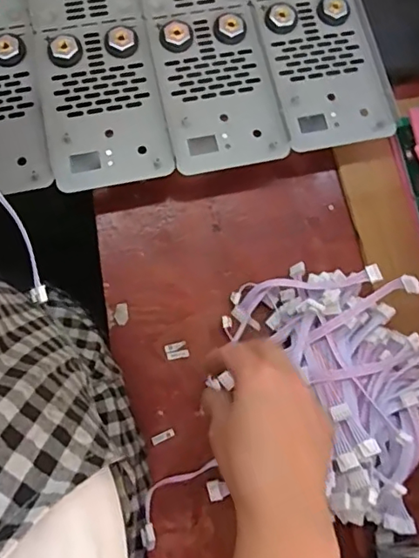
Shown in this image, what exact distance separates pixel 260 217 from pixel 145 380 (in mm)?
175

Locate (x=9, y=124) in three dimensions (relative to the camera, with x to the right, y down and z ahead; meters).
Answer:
(-0.172, -0.131, 0.439)

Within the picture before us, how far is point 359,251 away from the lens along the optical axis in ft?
1.632

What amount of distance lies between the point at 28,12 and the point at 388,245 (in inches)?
15.31

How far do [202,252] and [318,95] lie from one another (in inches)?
6.92

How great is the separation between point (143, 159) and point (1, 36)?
16.8cm

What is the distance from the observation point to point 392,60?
1.695 ft

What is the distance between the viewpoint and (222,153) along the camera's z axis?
454 millimetres

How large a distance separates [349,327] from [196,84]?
9.46 inches

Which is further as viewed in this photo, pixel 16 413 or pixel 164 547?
pixel 164 547

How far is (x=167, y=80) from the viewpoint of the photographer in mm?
457

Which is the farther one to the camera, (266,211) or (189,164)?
(266,211)

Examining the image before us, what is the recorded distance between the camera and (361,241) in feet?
1.634

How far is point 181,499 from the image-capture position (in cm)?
46.7

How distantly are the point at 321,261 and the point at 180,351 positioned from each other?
0.147 metres

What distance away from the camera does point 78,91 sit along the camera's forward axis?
1.462 ft

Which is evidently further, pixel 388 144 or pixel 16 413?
pixel 388 144

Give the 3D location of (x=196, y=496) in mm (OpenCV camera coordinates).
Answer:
(-12, 167, 469)

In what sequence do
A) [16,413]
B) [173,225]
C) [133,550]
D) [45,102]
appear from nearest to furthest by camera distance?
1. [16,413]
2. [133,550]
3. [45,102]
4. [173,225]

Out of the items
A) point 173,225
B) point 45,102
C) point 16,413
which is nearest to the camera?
point 16,413

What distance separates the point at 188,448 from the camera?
0.468 metres

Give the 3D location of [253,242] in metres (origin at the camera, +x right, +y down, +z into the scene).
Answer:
(0.040, -0.035, 0.496)

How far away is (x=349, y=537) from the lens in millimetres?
473
